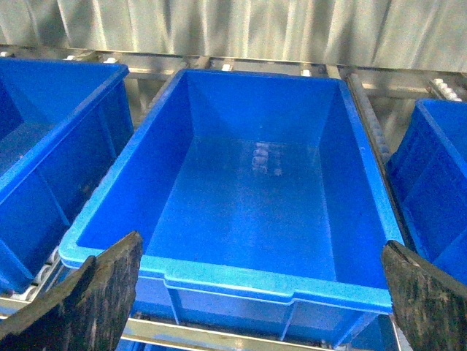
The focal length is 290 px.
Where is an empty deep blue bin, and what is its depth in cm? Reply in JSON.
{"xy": [220, 274], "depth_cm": 26.7}
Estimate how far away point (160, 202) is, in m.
0.53
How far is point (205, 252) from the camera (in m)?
0.48
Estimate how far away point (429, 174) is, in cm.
45.8
